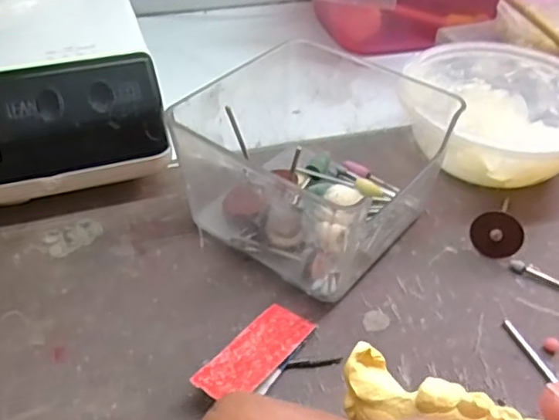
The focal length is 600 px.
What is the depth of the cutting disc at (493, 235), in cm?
26.9
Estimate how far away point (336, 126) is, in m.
0.25
